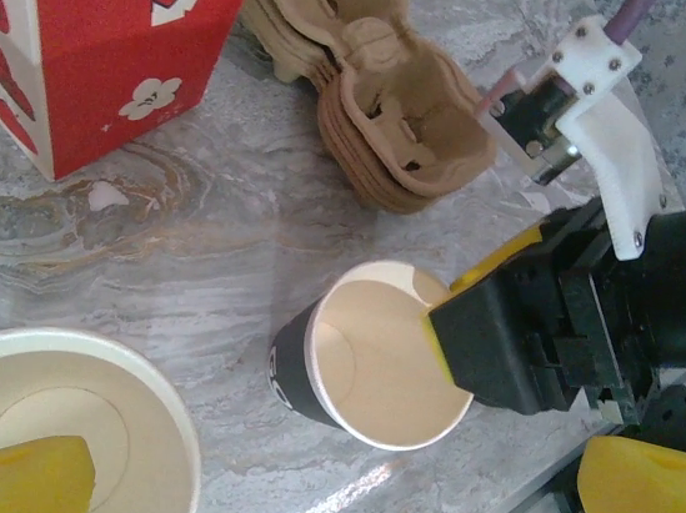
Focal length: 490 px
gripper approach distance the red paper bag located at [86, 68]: 151 mm
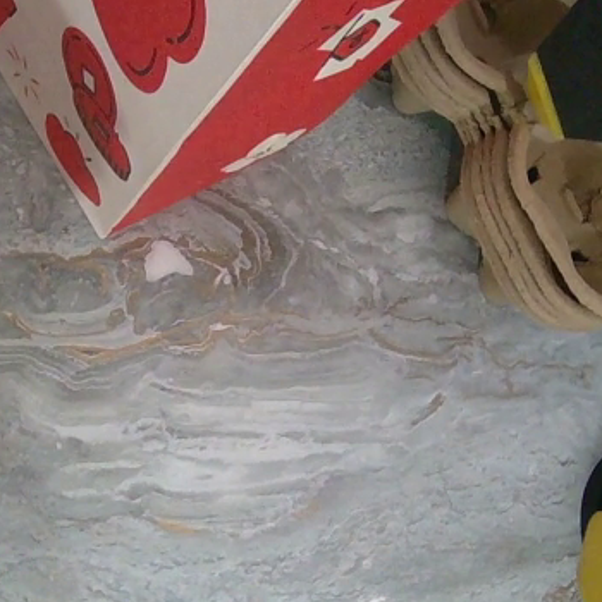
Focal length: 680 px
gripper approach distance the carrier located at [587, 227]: 260 mm
